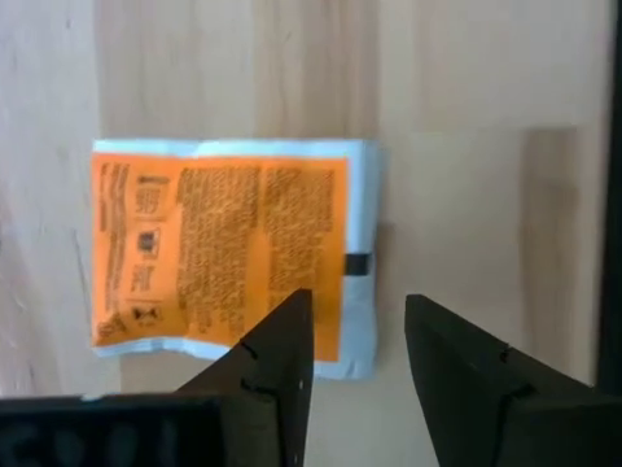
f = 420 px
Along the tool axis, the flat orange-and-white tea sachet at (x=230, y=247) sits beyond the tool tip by 1.4 centimeters.
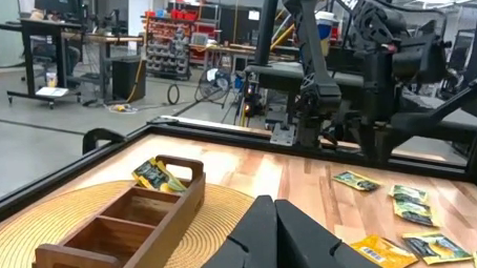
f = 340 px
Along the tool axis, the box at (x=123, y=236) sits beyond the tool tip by 20.9 centimeters.
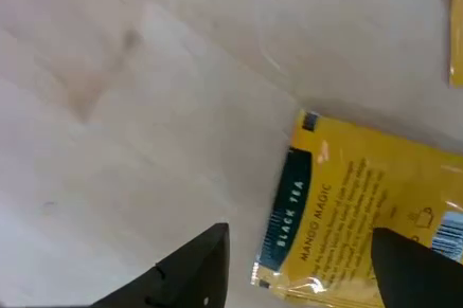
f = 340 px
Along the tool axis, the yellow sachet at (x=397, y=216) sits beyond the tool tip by 0.6 centimeters.
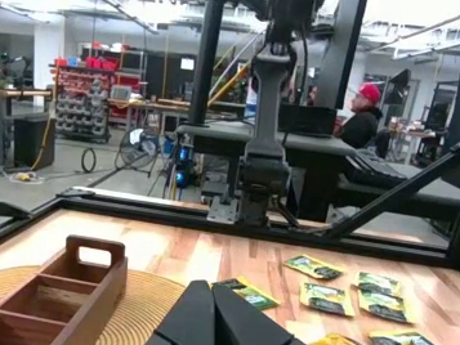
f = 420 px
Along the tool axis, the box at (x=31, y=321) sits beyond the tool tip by 20.6 centimeters.
